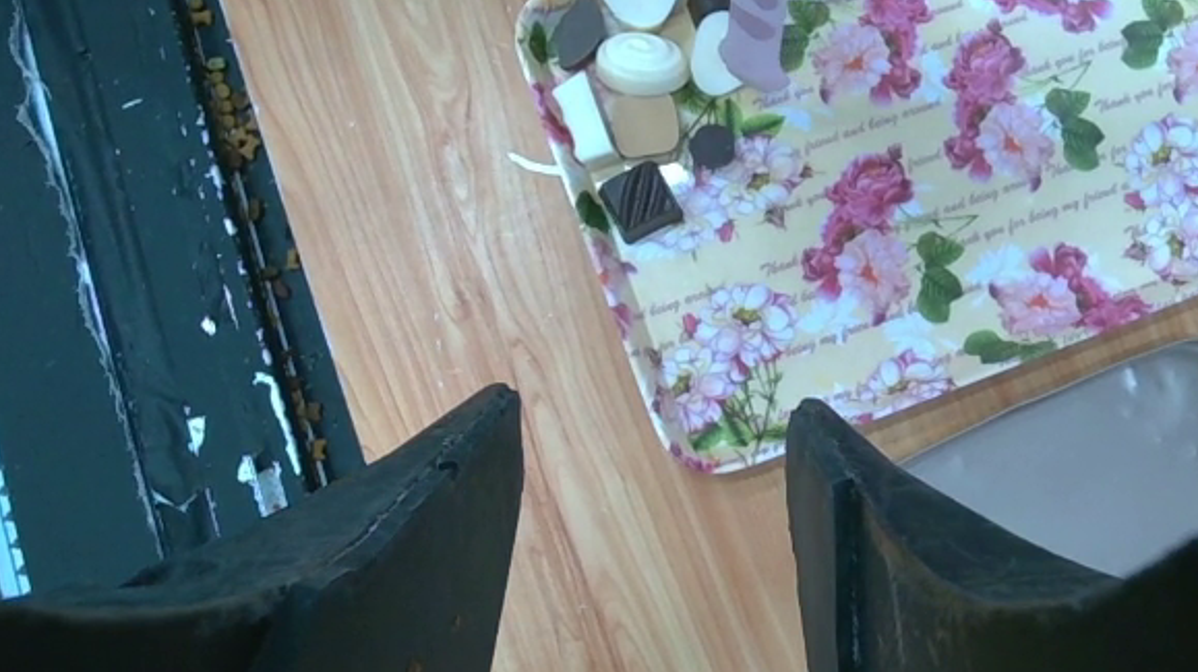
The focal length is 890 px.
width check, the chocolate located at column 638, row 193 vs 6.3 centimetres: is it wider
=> no
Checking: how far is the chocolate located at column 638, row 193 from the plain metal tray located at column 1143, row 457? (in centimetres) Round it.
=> 23 centimetres
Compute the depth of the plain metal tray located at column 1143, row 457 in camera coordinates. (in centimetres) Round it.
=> 35 centimetres
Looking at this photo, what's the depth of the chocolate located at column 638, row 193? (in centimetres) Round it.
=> 36 centimetres
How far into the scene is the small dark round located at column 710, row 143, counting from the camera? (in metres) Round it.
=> 0.36 metres
